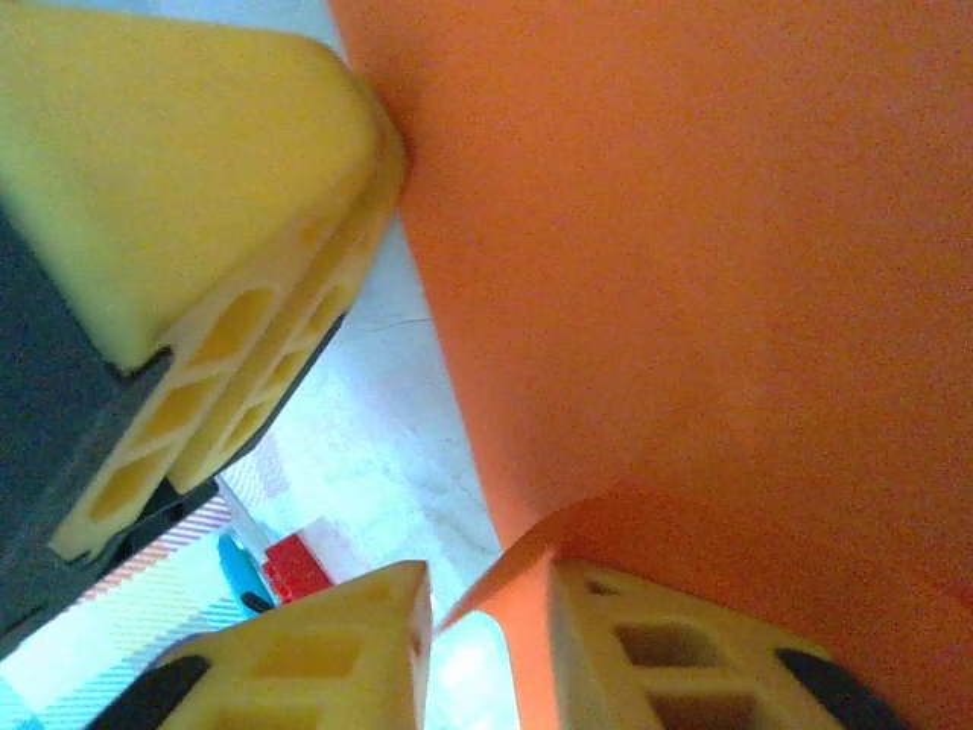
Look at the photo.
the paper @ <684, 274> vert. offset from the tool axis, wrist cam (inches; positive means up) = +2
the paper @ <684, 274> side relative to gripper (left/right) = right
